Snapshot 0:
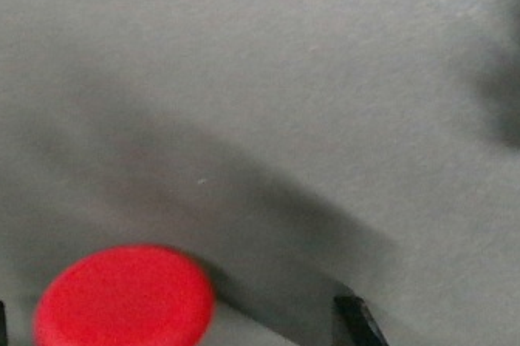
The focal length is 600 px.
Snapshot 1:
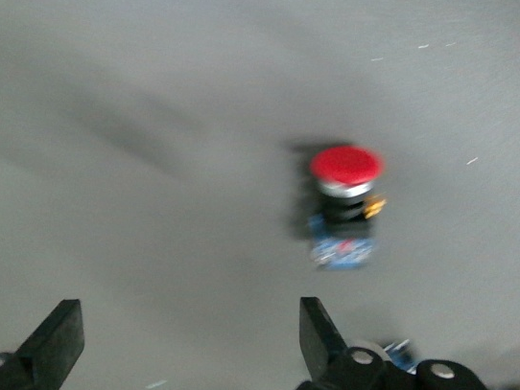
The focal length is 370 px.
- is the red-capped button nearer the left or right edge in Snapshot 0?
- Left
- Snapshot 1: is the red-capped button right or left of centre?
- Right
